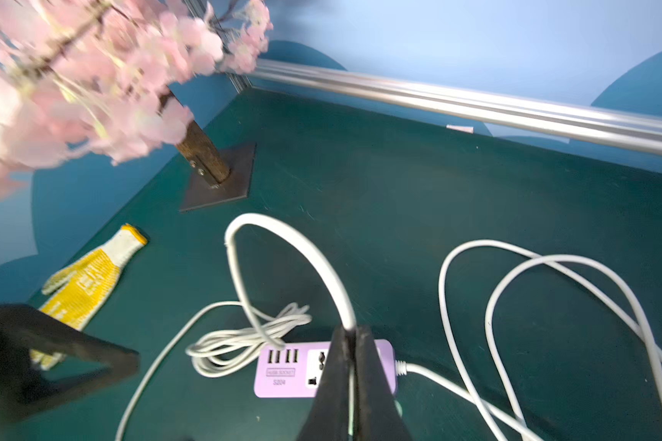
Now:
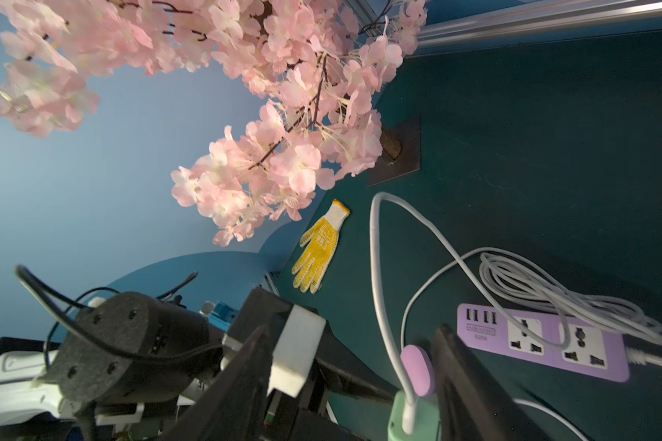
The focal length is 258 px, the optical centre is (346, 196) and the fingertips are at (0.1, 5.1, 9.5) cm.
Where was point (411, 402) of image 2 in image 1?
out of view
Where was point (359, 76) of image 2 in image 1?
[158, 48]
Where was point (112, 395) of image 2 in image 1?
out of view
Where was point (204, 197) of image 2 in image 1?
out of view
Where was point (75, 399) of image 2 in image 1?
out of view
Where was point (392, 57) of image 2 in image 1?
[210, 47]
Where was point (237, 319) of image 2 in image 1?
out of view
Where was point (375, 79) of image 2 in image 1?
[183, 62]
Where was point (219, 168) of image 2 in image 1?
out of view
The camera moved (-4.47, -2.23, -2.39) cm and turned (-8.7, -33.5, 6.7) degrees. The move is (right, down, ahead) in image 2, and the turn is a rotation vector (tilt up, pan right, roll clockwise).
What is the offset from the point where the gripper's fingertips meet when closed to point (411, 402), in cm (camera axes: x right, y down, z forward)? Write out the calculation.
In image 1: out of view, so can't triangulate
Estimated depth ~ 15.2 cm
Right of the camera ~ 3.8 cm
Down from the camera ~ 11.4 cm
From the fingertips = (right, down, depth) - fingertips = (3.8, 11.4, 15.2) - (0.1, 5.1, 9.5) = (3.7, 6.3, 5.7) cm
Between the fingers? no
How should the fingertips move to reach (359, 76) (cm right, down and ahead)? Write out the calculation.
In image 1: (158, 48)
Lens distortion: small
With the camera's turn undone = (158, 48) rotated by (8.7, 33.5, -6.7) degrees = (313, 43)
Shift in x = 313 - 359 = -46 px
Pixels from centre = 313 - 346 = -33 px
Depth = (focal length * move right - pixels from centre * move ahead) / shift = (258 * (-4.47) - (-33) * (-2.39)) / (-46) = (-1153.26 - 78.87) / (-46) = -1232.13 / (-46) = 26.8 cm
Right of the camera ~ 1.3 cm
Down from the camera ~ -11.6 cm
From the fingertips = (right, down, depth) - fingertips = (1.3, -11.6, 26.8) - (0.1, 5.1, 9.5) = (1.2, -16.7, 17.3) cm
Between the fingers? no
